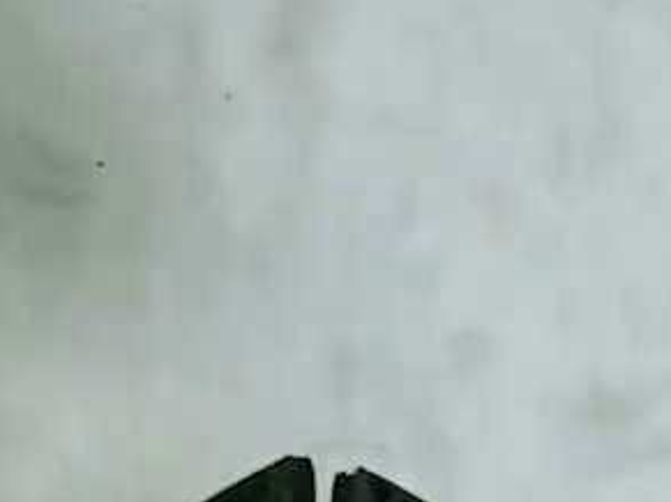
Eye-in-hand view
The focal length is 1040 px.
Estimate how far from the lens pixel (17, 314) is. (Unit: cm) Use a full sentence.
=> The estimated depth of pixel (17, 314) from the camera is 19.1 cm.
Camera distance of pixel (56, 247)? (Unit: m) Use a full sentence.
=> Looking through the camera, pixel (56, 247) is about 0.188 m away.
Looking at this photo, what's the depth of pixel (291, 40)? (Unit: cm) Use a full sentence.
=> The distance from the camera to pixel (291, 40) is 18.0 cm.
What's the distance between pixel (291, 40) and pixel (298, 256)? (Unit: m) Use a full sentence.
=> Measured in 3D, the distance from pixel (291, 40) to pixel (298, 256) is 0.037 m.
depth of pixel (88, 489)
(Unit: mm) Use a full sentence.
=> From the viewpoint of this photo, pixel (88, 489) is 196 mm away.
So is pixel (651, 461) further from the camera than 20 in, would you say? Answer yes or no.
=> no
